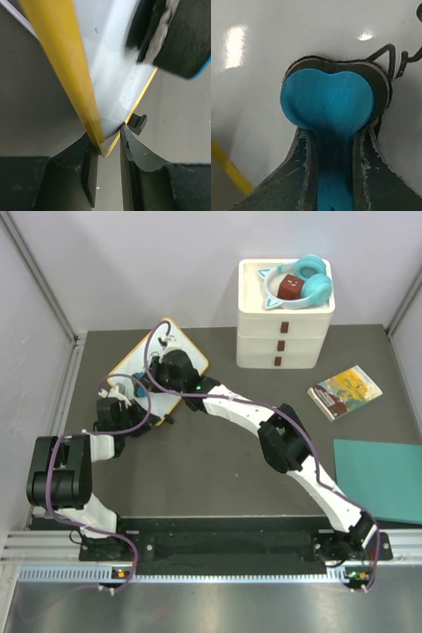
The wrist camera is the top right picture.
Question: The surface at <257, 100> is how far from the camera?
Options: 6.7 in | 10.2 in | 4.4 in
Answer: 6.7 in

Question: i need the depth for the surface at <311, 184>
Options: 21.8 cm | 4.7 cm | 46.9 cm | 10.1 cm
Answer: 10.1 cm

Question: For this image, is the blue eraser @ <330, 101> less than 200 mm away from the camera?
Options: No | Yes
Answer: Yes

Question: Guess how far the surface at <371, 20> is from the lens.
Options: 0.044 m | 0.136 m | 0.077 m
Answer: 0.136 m

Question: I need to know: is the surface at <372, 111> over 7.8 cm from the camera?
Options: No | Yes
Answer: Yes

